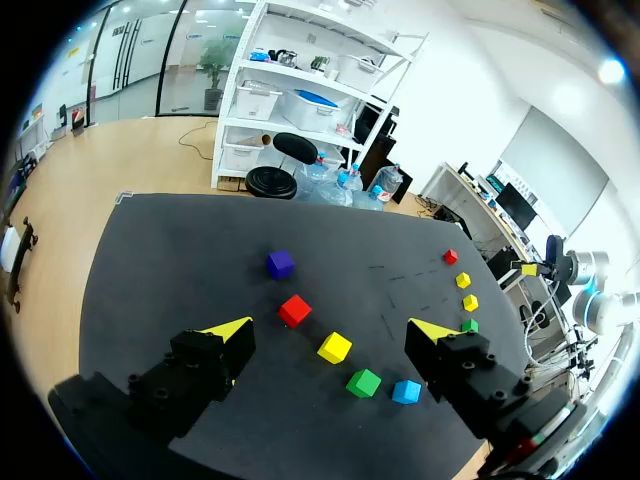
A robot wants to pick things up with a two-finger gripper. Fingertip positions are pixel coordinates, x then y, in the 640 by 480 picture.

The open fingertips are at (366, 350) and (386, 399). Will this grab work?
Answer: No

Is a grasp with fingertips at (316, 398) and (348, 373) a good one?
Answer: No

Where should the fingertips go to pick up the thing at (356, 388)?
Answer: [[347, 358], [372, 409]]

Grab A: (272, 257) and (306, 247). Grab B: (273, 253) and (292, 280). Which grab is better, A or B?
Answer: B

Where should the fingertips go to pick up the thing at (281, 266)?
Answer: [[267, 278], [295, 268]]

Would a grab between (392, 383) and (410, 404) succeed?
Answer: Yes

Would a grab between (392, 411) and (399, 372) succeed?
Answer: Yes

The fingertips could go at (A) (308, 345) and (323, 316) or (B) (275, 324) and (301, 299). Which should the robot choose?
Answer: B

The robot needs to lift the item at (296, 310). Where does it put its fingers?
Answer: [[279, 301], [306, 327]]

